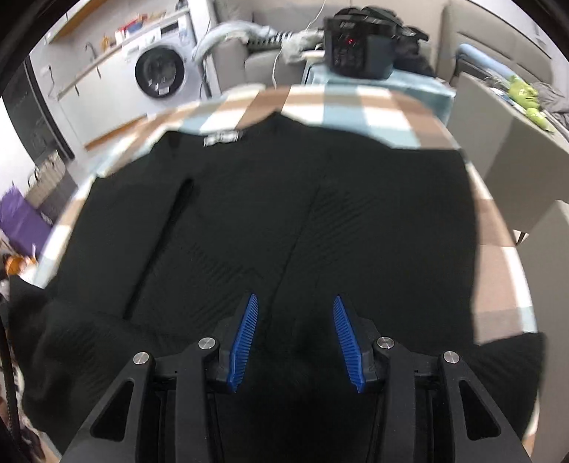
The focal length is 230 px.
how much deeper in the frame is the spot at pixel x=367, y=211 than the spot at pixel x=337, y=367

5.8 cm

The spot at pixel x=367, y=66 is it farther from camera than the spot at pixel x=188, y=102? Write 1 for yes and 0 for no.

0

am i right that the spot at pixel x=423, y=110 is further from camera than the spot at pixel x=255, y=288
Write 1 for yes and 0 for no.

1

Along the viewing direction, how far away is the spot at pixel x=103, y=240?

19.2 cm

For the log: distance between the spot at pixel x=255, y=288 and the spot at pixel x=423, y=110?

40.6 cm

If you stretched a string from the spot at pixel x=337, y=367 straight to the spot at pixel x=188, y=102, how long would it be?

198.9 cm

